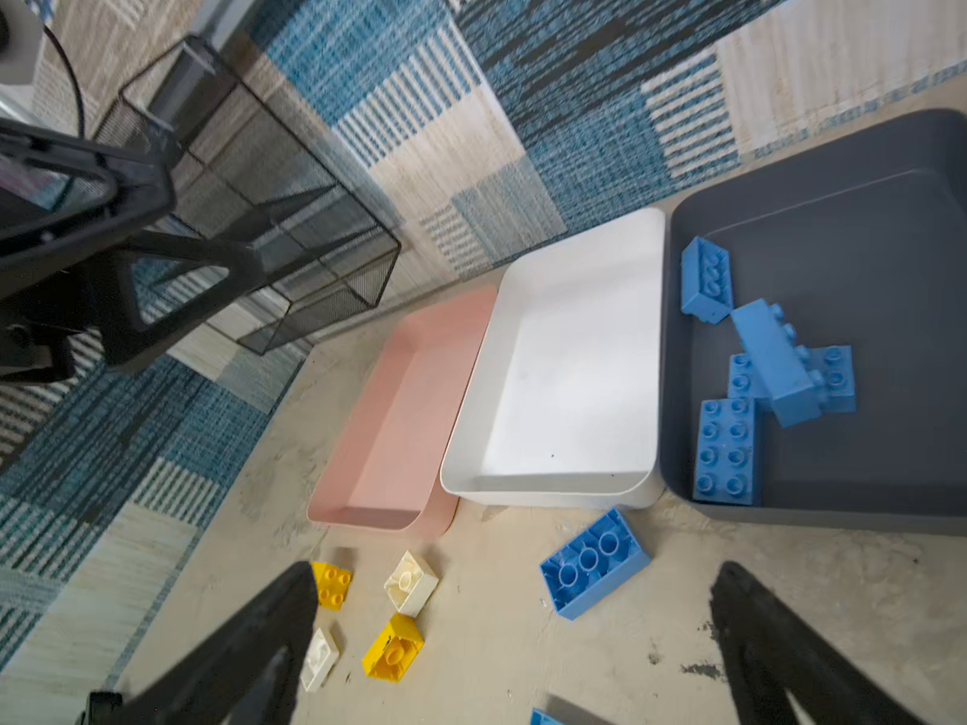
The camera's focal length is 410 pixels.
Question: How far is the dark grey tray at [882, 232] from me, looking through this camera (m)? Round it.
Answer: 0.29 m

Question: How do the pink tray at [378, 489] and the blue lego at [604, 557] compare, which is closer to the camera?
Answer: The blue lego

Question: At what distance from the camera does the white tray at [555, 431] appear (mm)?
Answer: 353 mm

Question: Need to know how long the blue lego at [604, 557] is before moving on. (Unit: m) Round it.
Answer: 0.06 m

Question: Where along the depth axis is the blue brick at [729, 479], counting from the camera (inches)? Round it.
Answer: 9 in

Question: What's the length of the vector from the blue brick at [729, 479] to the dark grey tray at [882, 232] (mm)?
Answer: 211 mm

